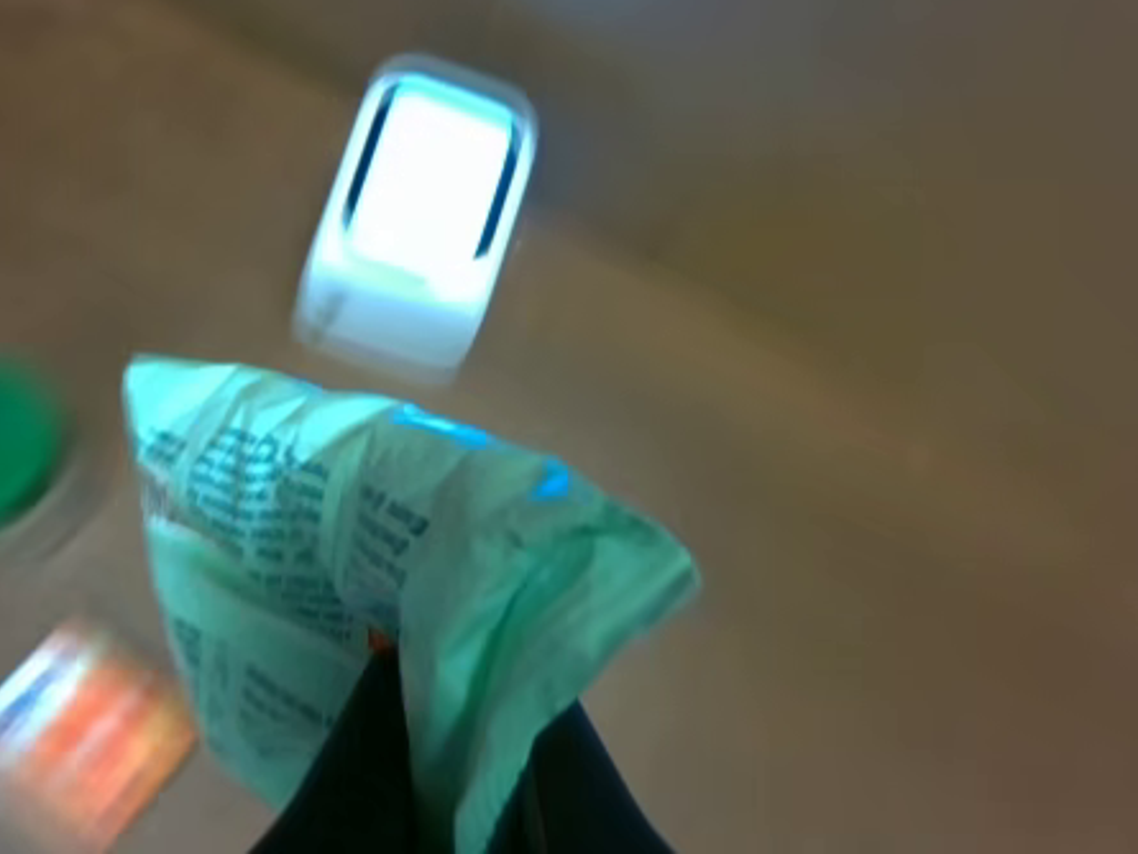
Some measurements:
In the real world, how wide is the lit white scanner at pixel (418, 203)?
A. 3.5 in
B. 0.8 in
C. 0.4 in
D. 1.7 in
A. 3.5 in
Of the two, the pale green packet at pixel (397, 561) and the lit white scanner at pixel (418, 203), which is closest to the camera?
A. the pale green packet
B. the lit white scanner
A. the pale green packet
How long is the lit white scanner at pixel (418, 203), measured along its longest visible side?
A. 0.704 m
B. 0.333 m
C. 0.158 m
C. 0.158 m
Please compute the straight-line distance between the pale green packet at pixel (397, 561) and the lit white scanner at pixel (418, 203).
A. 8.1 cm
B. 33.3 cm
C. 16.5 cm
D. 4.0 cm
B. 33.3 cm
